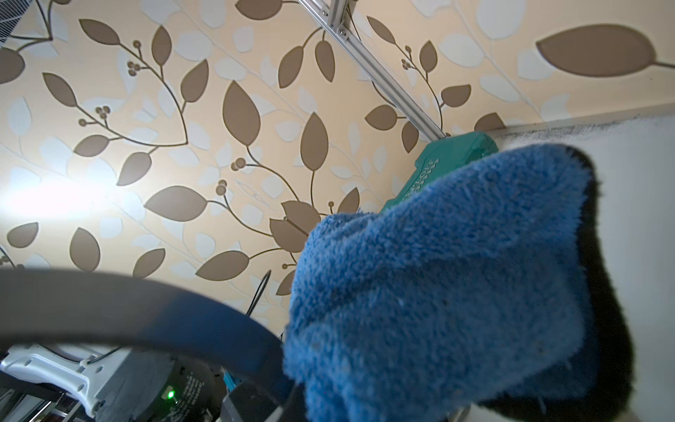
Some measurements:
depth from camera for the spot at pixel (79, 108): about 600 mm
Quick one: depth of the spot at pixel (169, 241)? about 688 mm
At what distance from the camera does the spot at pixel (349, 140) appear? about 702 mm
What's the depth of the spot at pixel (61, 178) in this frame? about 621 mm
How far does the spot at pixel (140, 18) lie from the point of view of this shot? about 584 mm
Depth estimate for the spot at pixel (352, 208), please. about 741 mm
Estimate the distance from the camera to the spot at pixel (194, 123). about 641 mm
